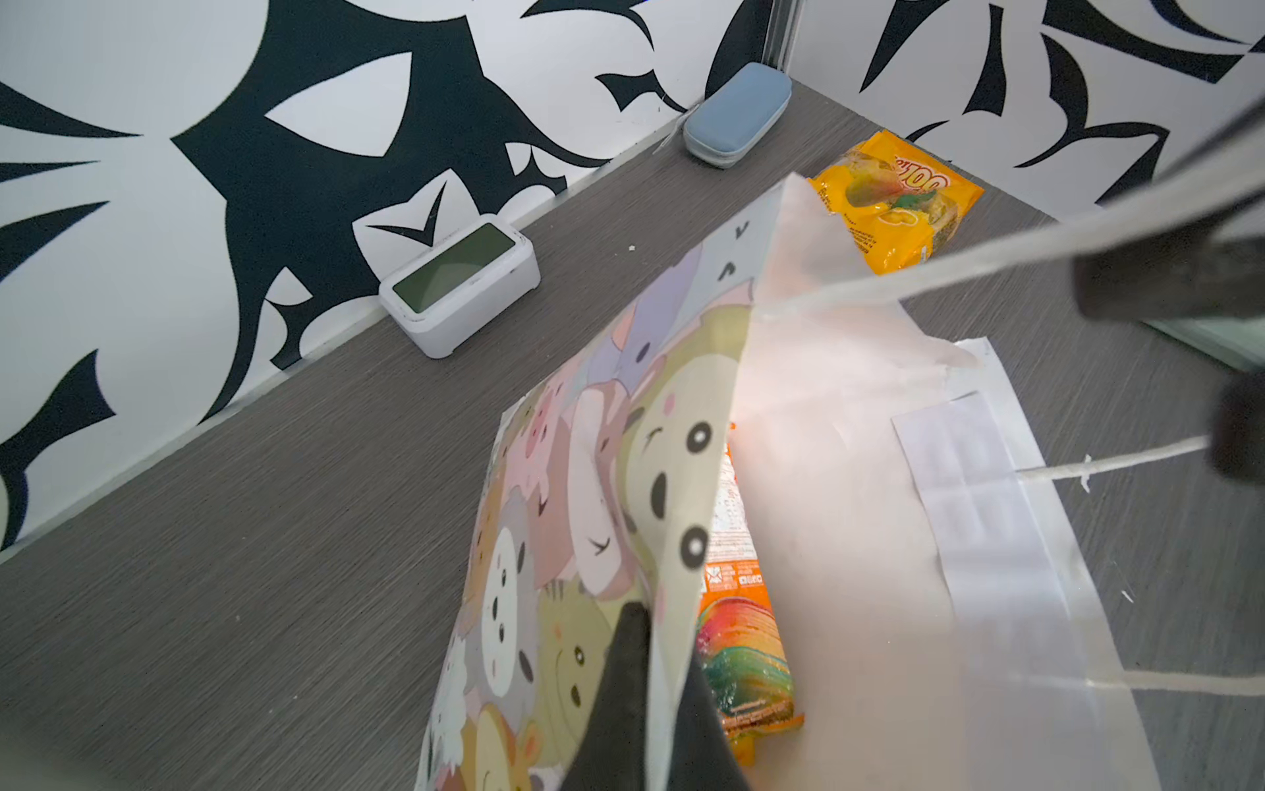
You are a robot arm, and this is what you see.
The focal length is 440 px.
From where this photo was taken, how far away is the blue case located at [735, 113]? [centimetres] About 54.9 cm.
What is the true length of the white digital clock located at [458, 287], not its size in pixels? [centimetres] About 13.5 cm.
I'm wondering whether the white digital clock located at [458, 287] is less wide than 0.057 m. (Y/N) N.
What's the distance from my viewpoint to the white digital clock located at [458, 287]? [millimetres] About 397 mm.
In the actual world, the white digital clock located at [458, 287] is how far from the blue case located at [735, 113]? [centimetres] About 39.2 cm.
